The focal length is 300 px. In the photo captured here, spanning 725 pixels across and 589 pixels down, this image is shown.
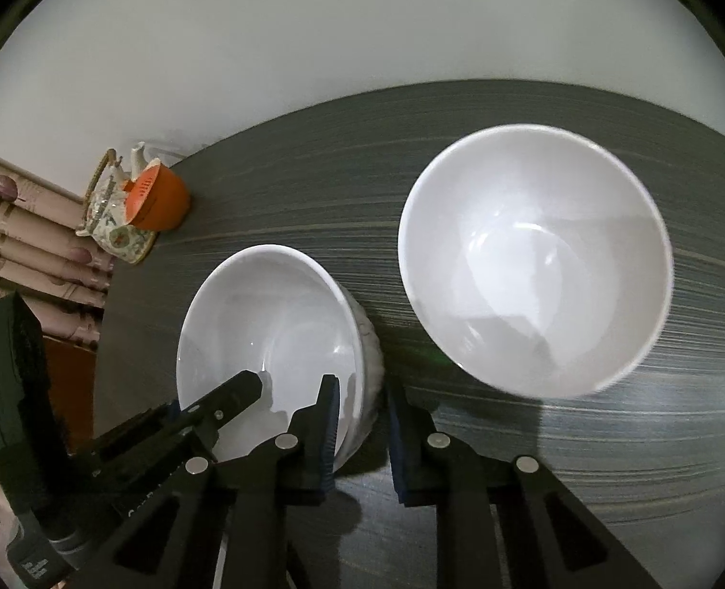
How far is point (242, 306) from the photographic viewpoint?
148 mm

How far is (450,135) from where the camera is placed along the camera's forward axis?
186 millimetres

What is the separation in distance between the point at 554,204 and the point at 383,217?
0.107 meters

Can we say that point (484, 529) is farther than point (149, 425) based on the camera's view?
No

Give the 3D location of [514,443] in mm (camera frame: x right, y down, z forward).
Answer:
(79, 76, 125)

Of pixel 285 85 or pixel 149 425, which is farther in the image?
pixel 285 85

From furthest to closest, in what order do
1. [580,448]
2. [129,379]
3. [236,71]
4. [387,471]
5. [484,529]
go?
[129,379]
[236,71]
[387,471]
[580,448]
[484,529]

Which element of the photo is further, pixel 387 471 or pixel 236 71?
pixel 236 71

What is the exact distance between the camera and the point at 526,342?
0.124m

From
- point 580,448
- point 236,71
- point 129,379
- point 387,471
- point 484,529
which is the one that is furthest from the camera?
point 129,379

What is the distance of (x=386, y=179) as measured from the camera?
0.196 metres

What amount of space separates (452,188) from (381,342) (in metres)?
0.092

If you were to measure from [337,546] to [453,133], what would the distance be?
0.297m

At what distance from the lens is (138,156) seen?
0.257m

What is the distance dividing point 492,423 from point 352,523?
106mm

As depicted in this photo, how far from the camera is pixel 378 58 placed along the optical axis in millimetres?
201

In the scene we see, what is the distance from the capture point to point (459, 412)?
0.141 m

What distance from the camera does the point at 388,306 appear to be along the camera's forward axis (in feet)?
0.565

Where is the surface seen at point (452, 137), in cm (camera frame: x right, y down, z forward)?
(6.4, -11.3, 18.5)

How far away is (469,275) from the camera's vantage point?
0.462ft

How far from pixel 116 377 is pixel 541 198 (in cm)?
50.9

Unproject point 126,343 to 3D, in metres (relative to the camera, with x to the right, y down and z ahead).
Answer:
(-0.322, 0.063, 0.305)

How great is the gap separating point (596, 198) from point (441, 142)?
0.380ft
